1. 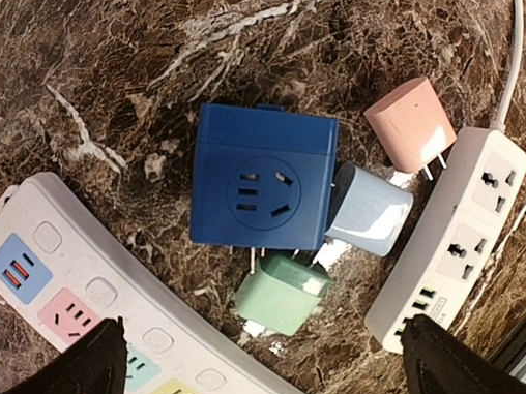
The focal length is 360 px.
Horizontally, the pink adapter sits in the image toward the right.
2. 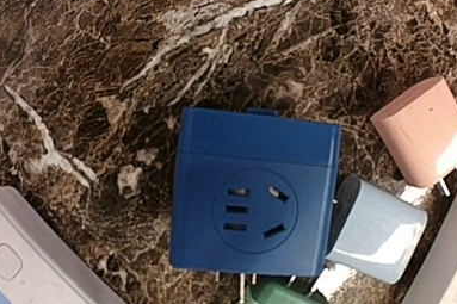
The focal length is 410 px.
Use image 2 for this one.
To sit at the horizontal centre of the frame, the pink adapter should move left.
